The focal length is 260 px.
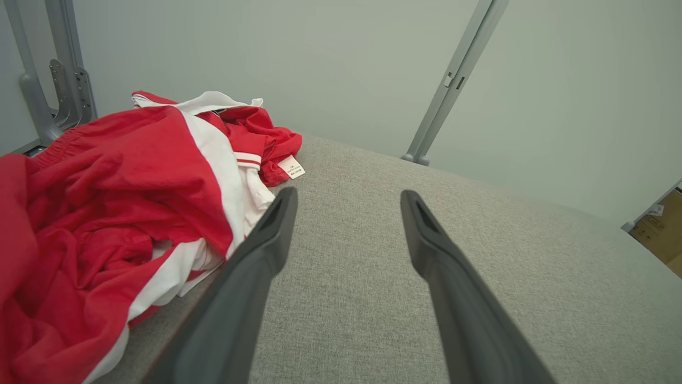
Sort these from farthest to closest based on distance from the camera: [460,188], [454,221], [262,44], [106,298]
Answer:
1. [262,44]
2. [460,188]
3. [454,221]
4. [106,298]

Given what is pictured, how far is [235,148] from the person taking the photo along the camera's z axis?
25.2cm

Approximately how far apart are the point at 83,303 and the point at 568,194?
1.155m

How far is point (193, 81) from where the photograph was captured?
62.5 cm

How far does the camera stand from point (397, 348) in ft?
0.622

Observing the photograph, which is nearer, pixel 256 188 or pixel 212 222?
pixel 212 222

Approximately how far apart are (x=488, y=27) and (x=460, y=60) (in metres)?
0.088

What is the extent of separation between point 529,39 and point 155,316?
83.0 cm

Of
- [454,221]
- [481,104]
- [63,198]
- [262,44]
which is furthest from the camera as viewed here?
[481,104]

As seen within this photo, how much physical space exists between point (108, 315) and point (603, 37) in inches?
37.55

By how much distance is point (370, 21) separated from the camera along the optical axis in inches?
22.11

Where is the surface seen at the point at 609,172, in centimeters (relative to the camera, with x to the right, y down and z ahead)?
(86.2, -4.2, 78.9)

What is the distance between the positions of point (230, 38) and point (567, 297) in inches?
28.83

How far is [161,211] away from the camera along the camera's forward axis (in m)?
0.170

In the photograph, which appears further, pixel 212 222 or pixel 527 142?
pixel 527 142

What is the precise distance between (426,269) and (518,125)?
814 mm

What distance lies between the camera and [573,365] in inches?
8.45

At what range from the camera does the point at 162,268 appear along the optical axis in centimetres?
13.2

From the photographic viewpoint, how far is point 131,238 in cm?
16.7

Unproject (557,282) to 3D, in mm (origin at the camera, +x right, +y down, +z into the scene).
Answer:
(256, 115, 295)

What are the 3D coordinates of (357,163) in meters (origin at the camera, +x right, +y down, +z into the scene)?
(0.025, -0.032, 0.383)

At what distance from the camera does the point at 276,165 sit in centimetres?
28.8
